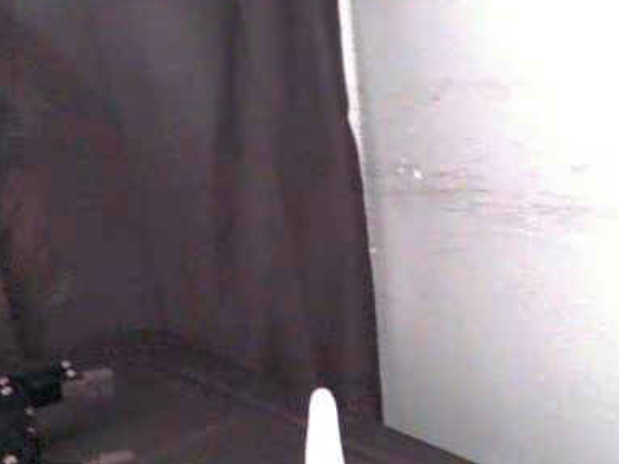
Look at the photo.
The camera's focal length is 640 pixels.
Prompt: I'd like to know which is nearer the camera: the spot at pixel (354, 391) or the spot at pixel (33, 192).
A: the spot at pixel (354, 391) B: the spot at pixel (33, 192)
Response: B: the spot at pixel (33, 192)

Prompt: Depth of the spot at pixel (499, 463) from the viewer?
A: 33.8 inches B: 73.1 inches C: 15.6 inches D: 7.2 inches
Response: A: 33.8 inches

Prompt: How far away does the spot at pixel (205, 166) sit from the point where this was shot?
A: 21.9 inches B: 54.6 inches C: 13.9 inches D: 34.6 inches
Response: D: 34.6 inches

Prompt: Work out how far the spot at pixel (160, 326) is from the spot at pixel (205, 166).
A: 9.4 inches B: 19.5 inches
Response: A: 9.4 inches

Prompt: The spot at pixel (467, 130) is how far from the camera?
A: 16.0 inches B: 4.2 inches C: 8.2 inches D: 31.5 inches
Response: D: 31.5 inches

